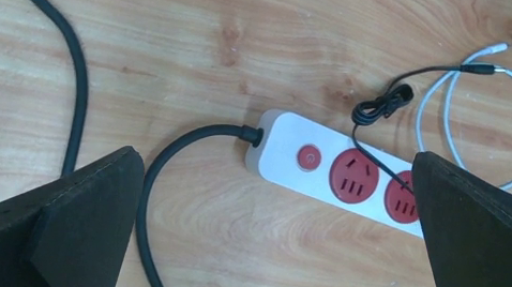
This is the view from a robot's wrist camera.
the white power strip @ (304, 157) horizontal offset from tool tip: Right: 0.6 in
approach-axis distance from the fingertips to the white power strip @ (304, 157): 3.1 in
